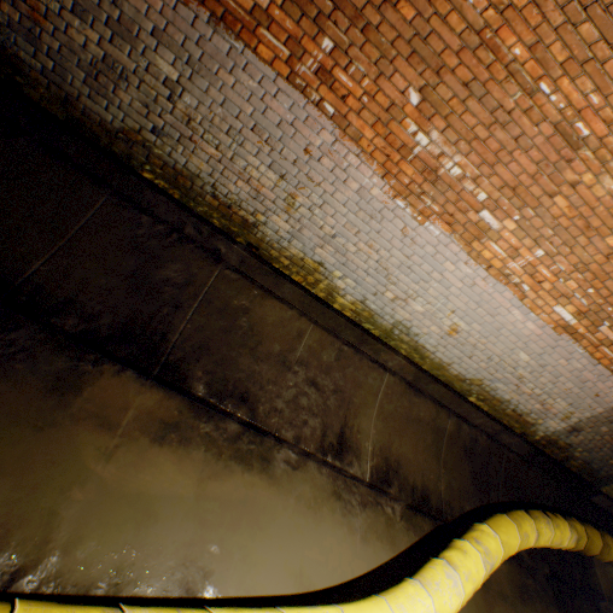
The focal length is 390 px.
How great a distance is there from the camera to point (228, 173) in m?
3.74

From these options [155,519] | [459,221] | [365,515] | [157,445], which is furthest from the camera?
[365,515]

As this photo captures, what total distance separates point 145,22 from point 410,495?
5.33 meters

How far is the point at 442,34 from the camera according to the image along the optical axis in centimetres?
256

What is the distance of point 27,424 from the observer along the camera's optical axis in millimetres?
2912

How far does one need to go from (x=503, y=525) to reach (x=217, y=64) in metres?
5.49

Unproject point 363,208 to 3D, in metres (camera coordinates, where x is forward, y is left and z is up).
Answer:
(3.75, -0.58, 0.99)

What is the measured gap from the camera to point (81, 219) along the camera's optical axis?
371cm

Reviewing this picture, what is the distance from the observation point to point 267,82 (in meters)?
3.12

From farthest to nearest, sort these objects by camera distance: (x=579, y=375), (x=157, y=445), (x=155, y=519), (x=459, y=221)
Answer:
(x=579, y=375) > (x=459, y=221) > (x=157, y=445) > (x=155, y=519)

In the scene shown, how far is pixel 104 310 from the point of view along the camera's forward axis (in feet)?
11.6

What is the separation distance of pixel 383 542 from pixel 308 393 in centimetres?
169

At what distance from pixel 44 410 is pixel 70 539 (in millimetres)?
880

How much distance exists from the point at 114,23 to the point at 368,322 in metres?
3.79

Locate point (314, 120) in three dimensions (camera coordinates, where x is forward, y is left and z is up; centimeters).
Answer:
(325, -8, 163)

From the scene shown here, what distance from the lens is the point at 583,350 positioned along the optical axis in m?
4.55

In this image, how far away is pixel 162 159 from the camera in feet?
12.3

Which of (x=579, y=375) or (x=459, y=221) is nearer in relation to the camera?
(x=459, y=221)

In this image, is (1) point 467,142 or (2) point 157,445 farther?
(2) point 157,445

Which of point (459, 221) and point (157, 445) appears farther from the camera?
point (459, 221)

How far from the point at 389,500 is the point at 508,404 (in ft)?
7.58

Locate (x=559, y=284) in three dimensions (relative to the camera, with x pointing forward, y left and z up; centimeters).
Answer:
(395, -274, 25)

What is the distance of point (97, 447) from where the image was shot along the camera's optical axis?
122 inches
